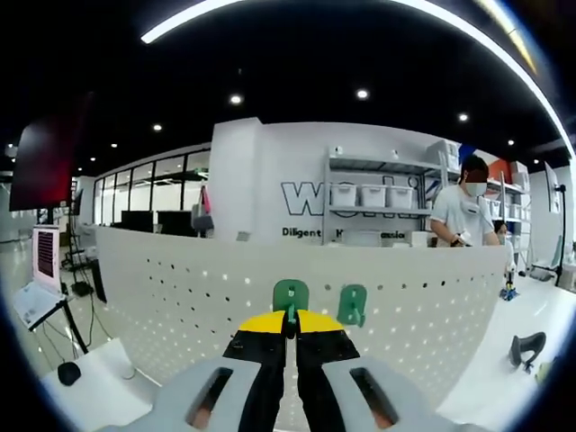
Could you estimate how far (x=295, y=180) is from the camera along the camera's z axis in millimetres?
2586

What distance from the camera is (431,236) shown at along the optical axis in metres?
2.160

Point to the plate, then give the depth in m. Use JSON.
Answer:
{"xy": [181, 288], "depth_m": 0.195}

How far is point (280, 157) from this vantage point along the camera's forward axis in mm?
2616

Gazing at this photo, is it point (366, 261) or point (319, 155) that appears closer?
point (366, 261)

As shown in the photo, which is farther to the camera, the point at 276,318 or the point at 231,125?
the point at 231,125

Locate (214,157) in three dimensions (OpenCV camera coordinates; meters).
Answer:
(-1.117, -0.946, 2.517)

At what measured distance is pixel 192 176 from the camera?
336.0 cm

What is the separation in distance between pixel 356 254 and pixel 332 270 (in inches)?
1.04

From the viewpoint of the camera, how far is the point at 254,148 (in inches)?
96.78

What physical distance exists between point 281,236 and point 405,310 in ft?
8.148

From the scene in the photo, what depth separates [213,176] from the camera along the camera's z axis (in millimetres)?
2516

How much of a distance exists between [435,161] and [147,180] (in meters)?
5.735

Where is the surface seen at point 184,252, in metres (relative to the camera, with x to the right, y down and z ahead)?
(-0.120, 0.034, 0.191)

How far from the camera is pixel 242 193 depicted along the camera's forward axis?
8.072ft

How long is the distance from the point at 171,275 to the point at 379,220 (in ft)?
8.440

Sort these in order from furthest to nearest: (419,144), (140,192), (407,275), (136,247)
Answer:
1. (140,192)
2. (419,144)
3. (136,247)
4. (407,275)

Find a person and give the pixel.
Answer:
(464, 217)

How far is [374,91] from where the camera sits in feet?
6.665
